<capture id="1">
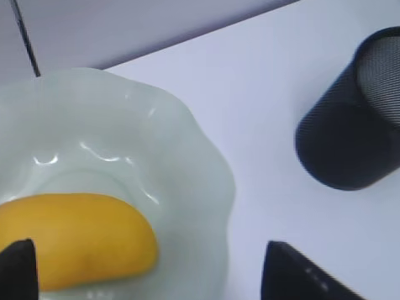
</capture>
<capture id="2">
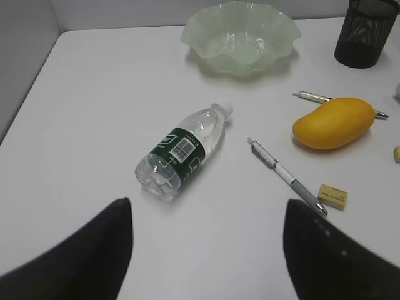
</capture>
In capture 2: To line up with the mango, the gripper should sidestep right.
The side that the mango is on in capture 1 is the left.
